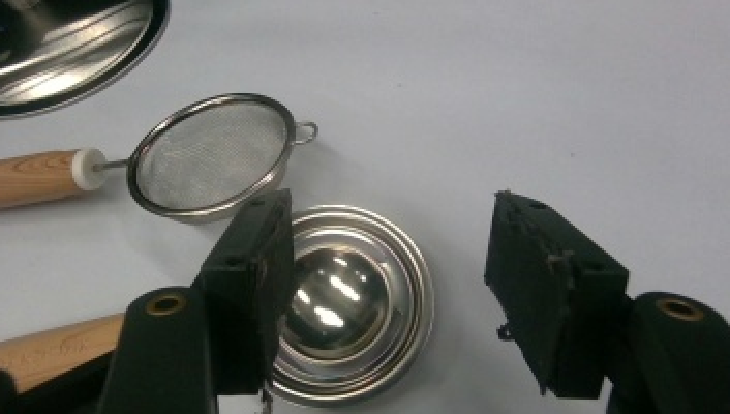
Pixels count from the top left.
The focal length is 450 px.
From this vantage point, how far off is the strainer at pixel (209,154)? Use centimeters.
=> Close to 19.1 centimeters.
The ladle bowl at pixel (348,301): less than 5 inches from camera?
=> no
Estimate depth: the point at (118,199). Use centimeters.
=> Roughly 19.9 centimeters.
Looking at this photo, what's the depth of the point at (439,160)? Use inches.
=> Somewhere near 8.2 inches.
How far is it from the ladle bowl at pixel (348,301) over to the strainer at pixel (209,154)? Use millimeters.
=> Close to 88 millimeters.
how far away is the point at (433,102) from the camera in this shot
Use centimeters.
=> I'd say 22.6 centimeters.
